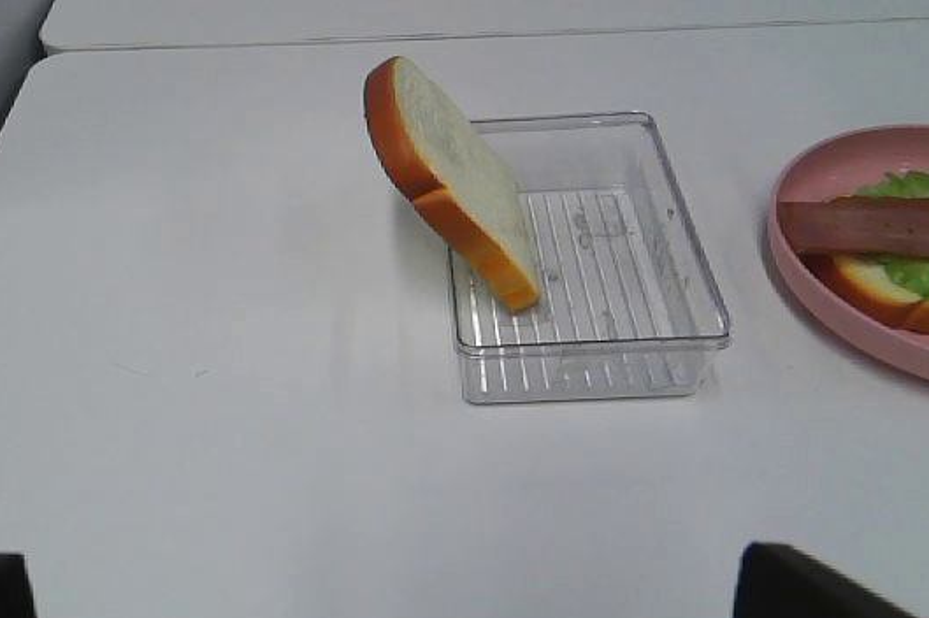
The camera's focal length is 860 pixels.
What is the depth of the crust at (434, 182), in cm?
45.8
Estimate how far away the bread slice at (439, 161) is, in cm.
46.3
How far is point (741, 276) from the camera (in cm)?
51.0
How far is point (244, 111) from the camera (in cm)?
64.0
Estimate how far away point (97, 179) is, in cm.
59.2
